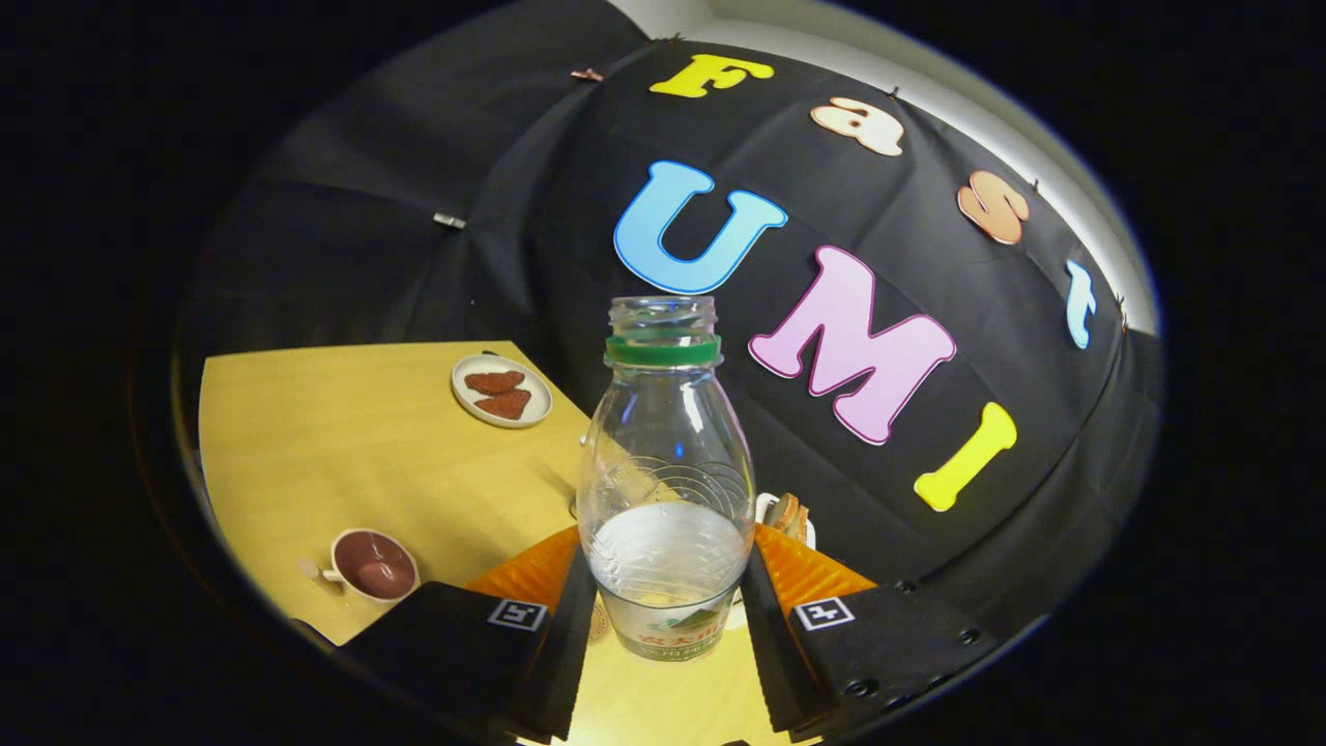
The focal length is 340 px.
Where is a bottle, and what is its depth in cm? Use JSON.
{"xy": [665, 495], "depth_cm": 8.8}
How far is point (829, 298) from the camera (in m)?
0.561
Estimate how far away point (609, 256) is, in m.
0.687
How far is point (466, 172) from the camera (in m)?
0.659
